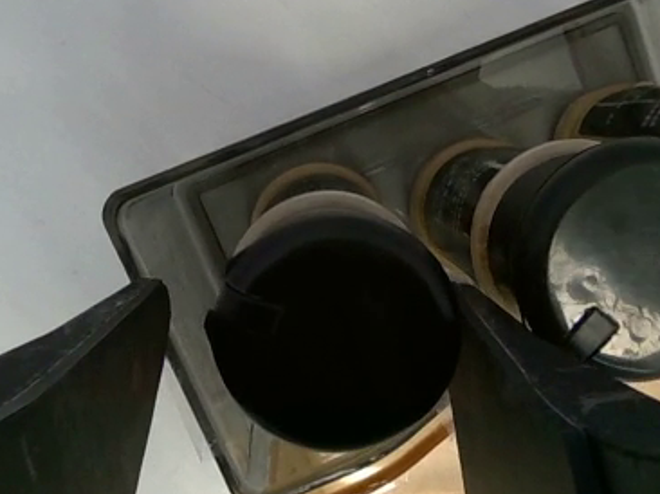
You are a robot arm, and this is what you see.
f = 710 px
How close are the fingertips to the black cap @ 330,327, distance-wise? Reply in plain English.
=> Right now, the black cap @ 330,327 is 1.4 inches from the gripper tips.
